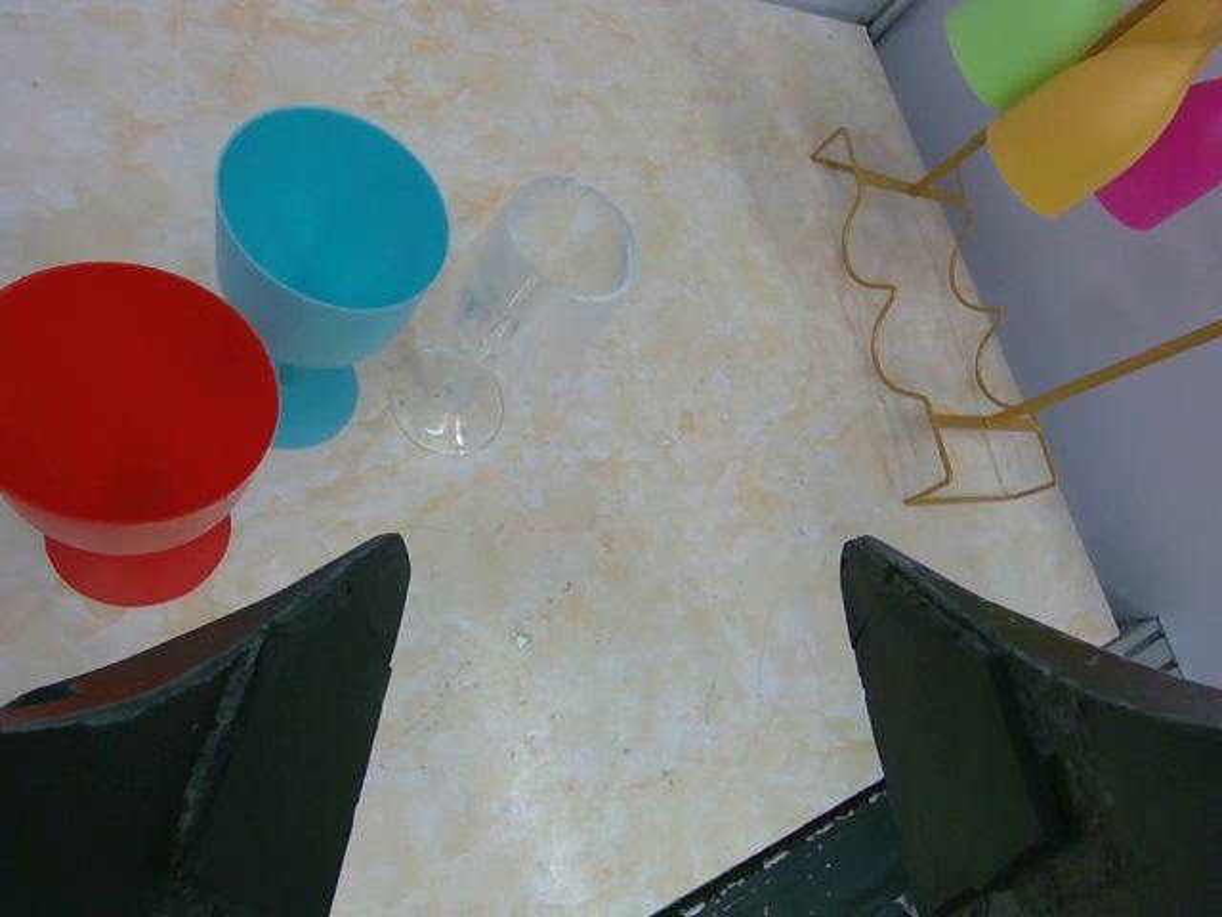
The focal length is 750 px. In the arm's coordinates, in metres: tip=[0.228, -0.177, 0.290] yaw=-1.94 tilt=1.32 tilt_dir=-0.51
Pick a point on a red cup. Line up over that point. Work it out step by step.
Red cup: at (138, 386)
Where the gripper would land: (373, 693)
Offset right in the picture ≈ -0.115 m
Offset up in the picture ≈ 0.085 m
Picture right, in the arm's axes = (cos(yaw), sin(yaw)) = (cos(-1.94), sin(-1.94)) = (-0.361, -0.933)
Picture up, in the arm's axes = (-sin(yaw), cos(yaw)) = (0.933, -0.361)
Move = offset right × picture right + offset up × picture up = -0.115 × (-0.361, -0.933) + 0.085 × (0.933, -0.361) = (0.121, 0.077) m
New position = tip + move = (0.228, -0.177) + (0.121, 0.077) = (0.349, -0.100) m
Distance to move = √(0.121² + 0.077²) = 0.143 m
Lined up before the move (within 0.02 m)? 0.143 ≥ 0.02, so no
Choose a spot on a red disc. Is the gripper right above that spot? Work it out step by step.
Red disc: at (159, 577)
Where the gripper would land: (373, 693)
Offset right in the picture ≈ -0.105 m
Offset up in the picture ≈ 0.044 m
Picture right, in the arm's axes = (cos(yaw), sin(yaw)) = (cos(-1.94), sin(-1.94)) = (-0.361, -0.933)
Picture up, in the arm's axes = (-sin(yaw), cos(yaw)) = (0.933, -0.361)
Move = offset right × picture right + offset up × picture up = -0.105 × (-0.361, -0.933) + 0.044 × (0.933, -0.361) = (0.079, 0.082) m
New position = tip + move = (0.228, -0.177) + (0.079, 0.082) = (0.307, -0.095) m
Distance to move = √(0.079² + 0.082²) = 0.114 m
Lined up (within 0.02 m)? 0.114 ≥ 0.02, so no
